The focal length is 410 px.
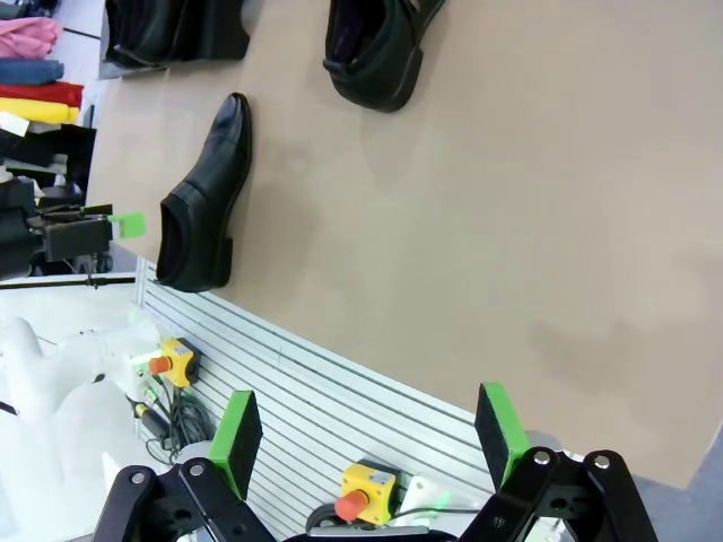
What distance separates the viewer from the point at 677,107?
0.263 meters

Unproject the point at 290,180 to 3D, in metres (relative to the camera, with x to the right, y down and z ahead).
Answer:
(-0.086, -0.120, 0.486)

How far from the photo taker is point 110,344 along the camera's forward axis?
2.566ft

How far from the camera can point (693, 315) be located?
0.272 meters

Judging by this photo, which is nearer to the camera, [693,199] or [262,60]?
[693,199]

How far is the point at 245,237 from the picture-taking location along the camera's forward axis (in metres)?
0.532

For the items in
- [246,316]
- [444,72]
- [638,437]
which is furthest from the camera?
[246,316]

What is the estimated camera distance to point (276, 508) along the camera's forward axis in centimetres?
74.1

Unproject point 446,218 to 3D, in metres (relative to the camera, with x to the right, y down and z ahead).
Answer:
(0.082, -0.058, 0.389)

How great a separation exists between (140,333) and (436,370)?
750 millimetres

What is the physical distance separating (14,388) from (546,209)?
887 millimetres

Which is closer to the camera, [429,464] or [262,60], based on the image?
[262,60]

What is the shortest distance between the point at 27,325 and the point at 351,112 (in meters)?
0.747

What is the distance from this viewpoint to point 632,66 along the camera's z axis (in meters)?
0.280

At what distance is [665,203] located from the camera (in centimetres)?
28.1

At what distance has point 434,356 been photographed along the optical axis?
40.4 centimetres

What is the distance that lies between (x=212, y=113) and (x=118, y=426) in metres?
0.995

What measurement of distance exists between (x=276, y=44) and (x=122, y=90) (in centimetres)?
48.1

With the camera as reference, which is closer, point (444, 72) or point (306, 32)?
point (444, 72)

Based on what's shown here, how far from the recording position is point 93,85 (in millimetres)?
2554

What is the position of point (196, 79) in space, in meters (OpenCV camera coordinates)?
(-0.272, -0.326, 0.582)

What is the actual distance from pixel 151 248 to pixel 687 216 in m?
0.759

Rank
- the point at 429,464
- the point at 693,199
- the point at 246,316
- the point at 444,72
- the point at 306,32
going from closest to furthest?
1. the point at 693,199
2. the point at 444,72
3. the point at 306,32
4. the point at 429,464
5. the point at 246,316
